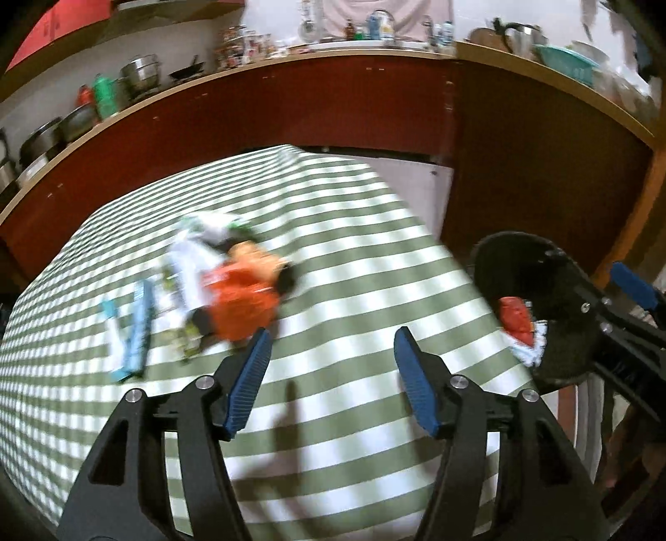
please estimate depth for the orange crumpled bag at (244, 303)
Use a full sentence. The depth of the orange crumpled bag at (244, 303) is 14 cm.
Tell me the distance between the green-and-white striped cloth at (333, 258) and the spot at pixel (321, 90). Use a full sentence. The spot at pixel (321, 90) lies at a distance from the green-and-white striped cloth at (333, 258) of about 166 cm.
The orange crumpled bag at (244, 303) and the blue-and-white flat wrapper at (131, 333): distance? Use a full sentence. The actual distance between the orange crumpled bag at (244, 303) and the blue-and-white flat wrapper at (131, 333) is close to 12 cm.
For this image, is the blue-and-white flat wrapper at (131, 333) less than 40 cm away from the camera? Yes.
